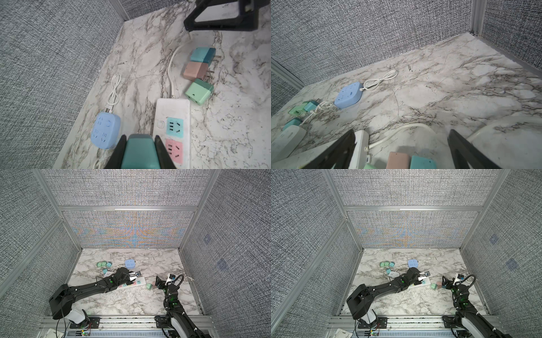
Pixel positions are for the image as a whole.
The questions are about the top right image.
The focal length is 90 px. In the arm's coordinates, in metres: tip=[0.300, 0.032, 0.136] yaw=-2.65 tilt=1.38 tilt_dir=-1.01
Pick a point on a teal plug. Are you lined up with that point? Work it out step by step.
Teal plug: at (423, 162)
Where the gripper would land, going straight down: (425, 165)
Offset right in the picture ≈ -0.002 m
Offset up in the picture ≈ 0.003 m
Picture right, in the arm's axes = (cos(yaw), sin(yaw)) = (cos(-2.65), sin(-2.65)) = (-0.882, -0.472)
Picture up, in the arm's axes = (-sin(yaw), cos(yaw)) = (0.472, -0.882)
Move = offset right × picture right + offset up × picture up = -0.002 × (-0.882, -0.472) + 0.003 × (0.472, -0.882) = (0.003, -0.002) m
New position = tip + move = (0.300, 0.032) + (0.003, -0.002) = (0.303, 0.030) m
Distance to move = √(0.003² + (-0.002)²) = 0.004 m
Lined up (within 0.02 m)? 0.004 < 0.02, so yes
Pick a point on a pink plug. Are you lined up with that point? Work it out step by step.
Pink plug: at (398, 160)
Where the gripper would land, going straight down: (425, 165)
Offset right in the picture ≈ -0.046 m
Offset up in the picture ≈ 0.009 m
Picture right, in the arm's axes = (cos(yaw), sin(yaw)) = (cos(-2.65), sin(-2.65)) = (-0.882, -0.472)
Picture up, in the arm's axes = (-sin(yaw), cos(yaw)) = (0.472, -0.882)
Move = offset right × picture right + offset up × picture up = -0.046 × (-0.882, -0.472) + 0.009 × (0.472, -0.882) = (0.045, 0.014) m
New position = tip + move = (0.300, 0.032) + (0.045, 0.014) = (0.345, 0.046) m
Distance to move = √(0.045² + 0.014²) = 0.047 m
Lined up (within 0.02 m)? 0.047 ≥ 0.02, so no
